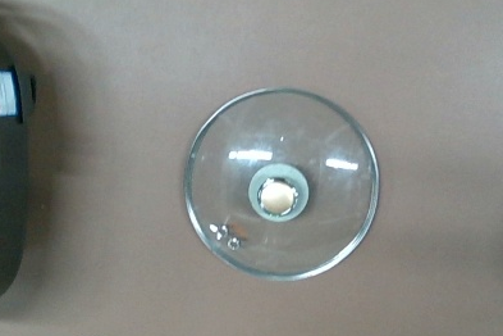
The width of the lid @ 282,184 is 9.4 inches.
